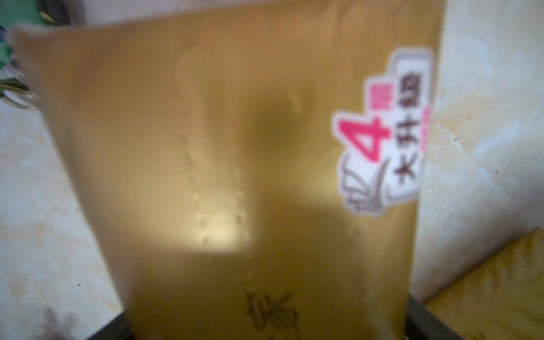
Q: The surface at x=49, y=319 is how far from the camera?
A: ~15.6 centimetres
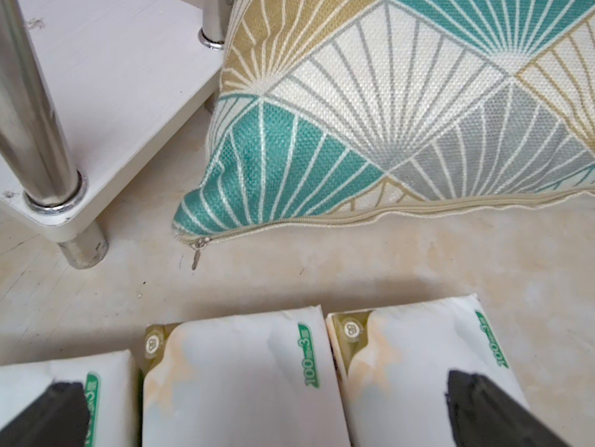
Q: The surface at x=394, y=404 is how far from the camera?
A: ~18.9 centimetres
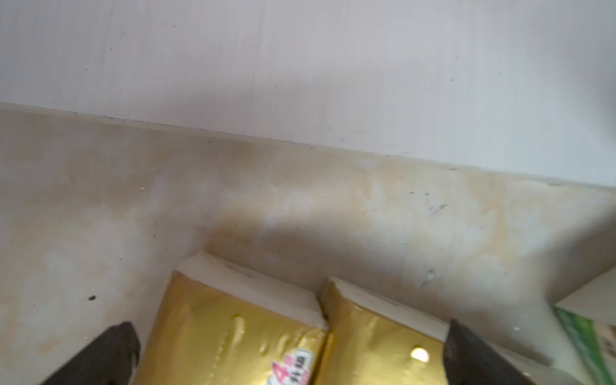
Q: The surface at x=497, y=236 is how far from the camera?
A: ~25.3 centimetres
